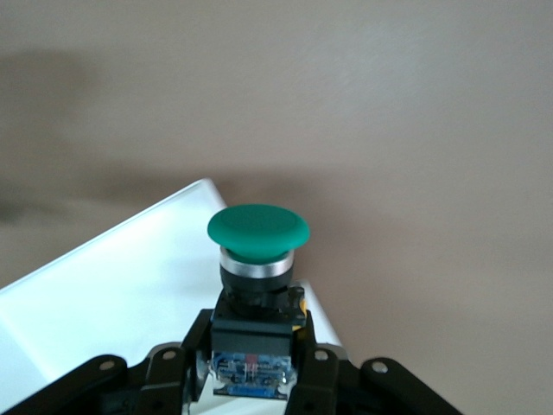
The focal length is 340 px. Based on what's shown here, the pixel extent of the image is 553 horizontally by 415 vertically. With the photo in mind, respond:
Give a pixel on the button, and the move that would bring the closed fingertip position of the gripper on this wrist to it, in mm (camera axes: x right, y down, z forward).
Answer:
(257,285), offset (3, -31, -37)

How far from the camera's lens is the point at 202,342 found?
0.437 ft

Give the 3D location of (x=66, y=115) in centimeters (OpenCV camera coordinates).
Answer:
(-22.6, -9.9, 35.2)

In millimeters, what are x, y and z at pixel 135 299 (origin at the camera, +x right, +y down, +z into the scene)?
(-144, 91, 333)

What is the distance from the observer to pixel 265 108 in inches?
13.30

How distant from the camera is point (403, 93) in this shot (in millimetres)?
326

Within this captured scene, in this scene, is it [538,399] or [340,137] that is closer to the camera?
[340,137]

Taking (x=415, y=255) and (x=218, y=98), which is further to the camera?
(x=415, y=255)

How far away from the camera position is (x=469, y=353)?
39.6cm

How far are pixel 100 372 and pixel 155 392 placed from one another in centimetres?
2.5

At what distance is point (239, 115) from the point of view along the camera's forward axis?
341 mm

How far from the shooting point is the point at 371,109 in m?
0.331

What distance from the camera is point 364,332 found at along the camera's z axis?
15.64 inches

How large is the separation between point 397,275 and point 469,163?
0.141 m

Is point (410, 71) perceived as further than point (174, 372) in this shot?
Yes

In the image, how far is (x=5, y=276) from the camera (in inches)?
16.08

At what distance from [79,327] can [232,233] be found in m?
0.311

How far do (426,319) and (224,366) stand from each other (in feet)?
1.073
